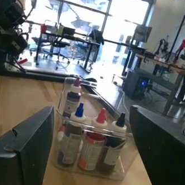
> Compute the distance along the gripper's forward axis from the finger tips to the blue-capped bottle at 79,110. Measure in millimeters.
around 186 millimeters
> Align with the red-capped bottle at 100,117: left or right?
right
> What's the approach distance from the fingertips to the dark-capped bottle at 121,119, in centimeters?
around 18.4 centimeters
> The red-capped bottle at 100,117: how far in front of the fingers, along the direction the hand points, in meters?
around 0.181 meters
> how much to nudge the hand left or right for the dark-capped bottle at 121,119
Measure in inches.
2.5 inches to the right
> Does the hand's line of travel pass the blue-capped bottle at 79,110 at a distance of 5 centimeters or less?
no
